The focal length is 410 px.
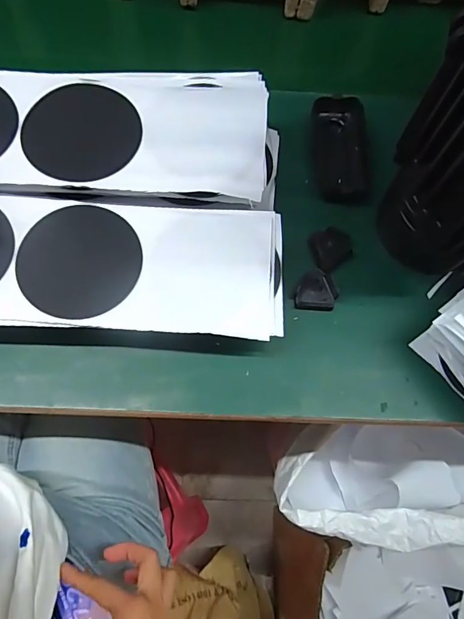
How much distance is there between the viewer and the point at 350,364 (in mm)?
358

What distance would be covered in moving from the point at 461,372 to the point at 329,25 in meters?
0.451

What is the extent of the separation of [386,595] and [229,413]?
63.6 centimetres

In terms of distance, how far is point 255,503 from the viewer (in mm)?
962

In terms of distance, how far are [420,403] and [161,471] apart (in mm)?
633

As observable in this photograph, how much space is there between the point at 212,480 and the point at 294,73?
86.6cm

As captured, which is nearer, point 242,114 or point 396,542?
point 242,114

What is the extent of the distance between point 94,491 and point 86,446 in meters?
0.050

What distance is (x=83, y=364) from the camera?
1.147 ft

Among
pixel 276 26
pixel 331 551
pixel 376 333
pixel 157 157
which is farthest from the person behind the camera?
pixel 331 551

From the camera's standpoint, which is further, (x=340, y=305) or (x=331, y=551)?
(x=331, y=551)

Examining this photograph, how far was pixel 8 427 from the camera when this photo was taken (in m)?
0.469

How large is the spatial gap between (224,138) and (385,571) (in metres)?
0.793

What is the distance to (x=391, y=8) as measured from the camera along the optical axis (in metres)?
0.508

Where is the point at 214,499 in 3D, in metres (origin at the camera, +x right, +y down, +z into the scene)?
(-0.041, 0.456, 0.970)

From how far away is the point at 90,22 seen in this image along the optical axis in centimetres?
52.1

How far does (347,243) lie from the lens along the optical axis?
379 mm

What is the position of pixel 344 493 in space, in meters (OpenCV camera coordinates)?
(0.168, 0.275, 0.603)

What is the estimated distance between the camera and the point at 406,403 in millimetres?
346

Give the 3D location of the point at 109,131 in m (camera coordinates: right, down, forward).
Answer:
(-0.110, -0.160, 0.371)

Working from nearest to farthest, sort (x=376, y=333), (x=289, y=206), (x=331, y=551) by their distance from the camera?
(x=376, y=333) < (x=289, y=206) < (x=331, y=551)

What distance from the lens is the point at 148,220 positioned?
1.117 ft

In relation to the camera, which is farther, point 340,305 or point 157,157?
point 340,305
